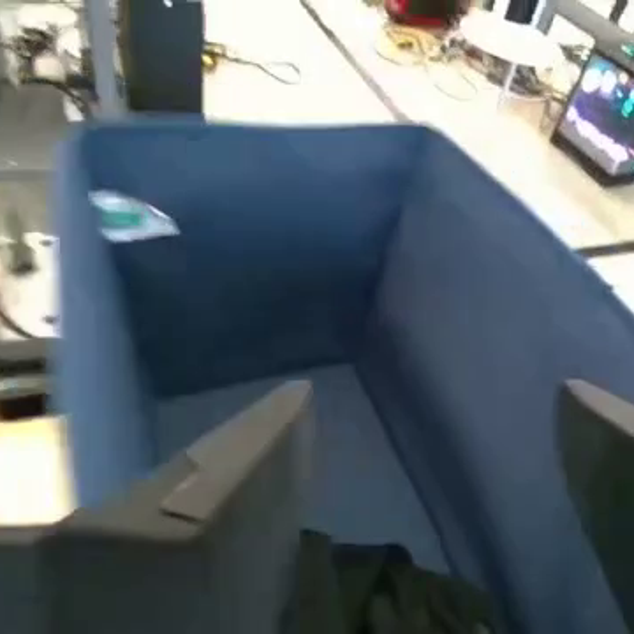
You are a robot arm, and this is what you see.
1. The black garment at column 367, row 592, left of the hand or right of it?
left
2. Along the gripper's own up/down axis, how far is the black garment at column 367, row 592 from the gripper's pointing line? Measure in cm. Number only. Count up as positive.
-26.8
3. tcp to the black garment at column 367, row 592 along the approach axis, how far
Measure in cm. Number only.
21.4
